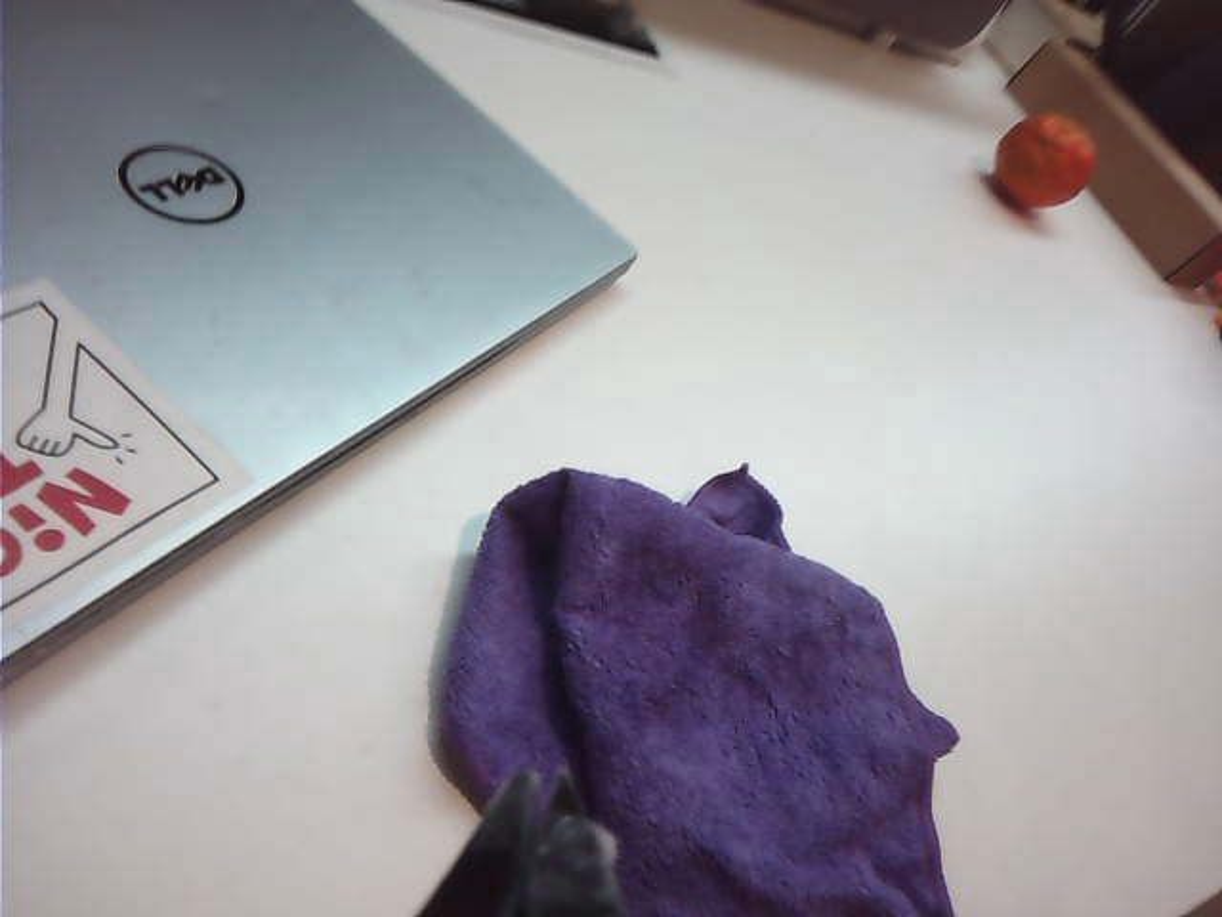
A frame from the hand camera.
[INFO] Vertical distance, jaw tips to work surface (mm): 159
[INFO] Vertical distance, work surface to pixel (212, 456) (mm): 19
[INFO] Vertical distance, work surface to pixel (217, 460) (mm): 20
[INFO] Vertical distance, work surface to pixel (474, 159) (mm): 20
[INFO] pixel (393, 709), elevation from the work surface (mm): 0
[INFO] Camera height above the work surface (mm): 250
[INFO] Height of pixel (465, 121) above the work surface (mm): 20
